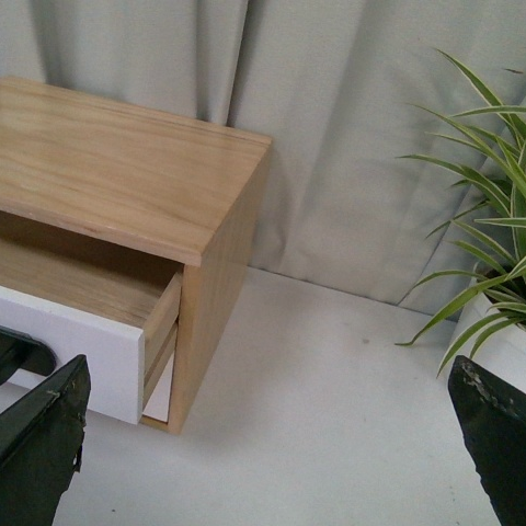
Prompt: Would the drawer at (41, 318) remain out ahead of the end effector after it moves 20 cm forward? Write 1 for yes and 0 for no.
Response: 0

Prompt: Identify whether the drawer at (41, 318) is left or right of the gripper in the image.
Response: left

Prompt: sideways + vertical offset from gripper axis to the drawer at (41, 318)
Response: left 11.4 cm, down 7.9 cm

